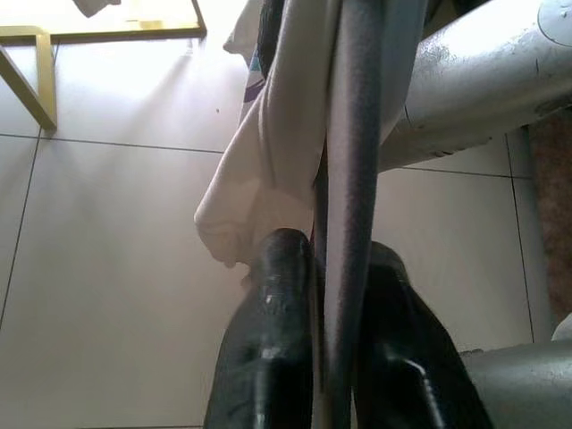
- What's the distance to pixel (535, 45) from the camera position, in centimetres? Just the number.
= 20.1
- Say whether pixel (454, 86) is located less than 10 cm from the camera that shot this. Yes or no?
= no
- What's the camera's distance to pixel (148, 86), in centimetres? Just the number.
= 80.1
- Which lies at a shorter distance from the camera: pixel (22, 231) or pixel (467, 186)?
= pixel (22, 231)
